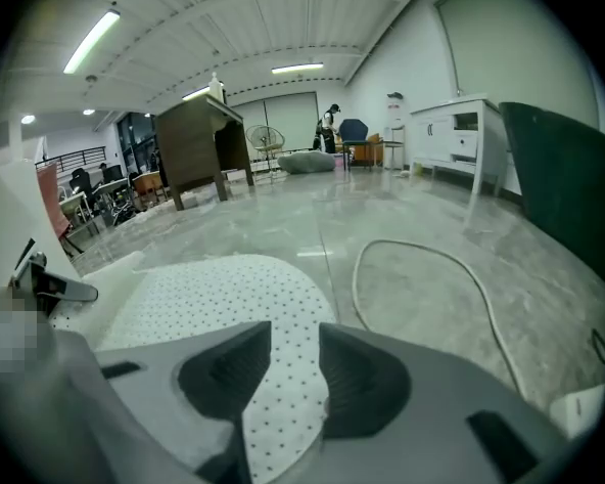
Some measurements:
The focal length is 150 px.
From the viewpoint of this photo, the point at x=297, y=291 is 0.218 meters away.
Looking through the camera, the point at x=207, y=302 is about 0.206 meters away.
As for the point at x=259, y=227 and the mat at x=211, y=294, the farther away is the point at x=259, y=227.
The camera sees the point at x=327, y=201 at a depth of 0.668 meters.
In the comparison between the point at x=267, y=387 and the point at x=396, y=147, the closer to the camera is the point at x=267, y=387.
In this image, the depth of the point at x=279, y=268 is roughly 0.267 meters.
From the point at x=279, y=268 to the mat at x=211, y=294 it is 0.124 meters.
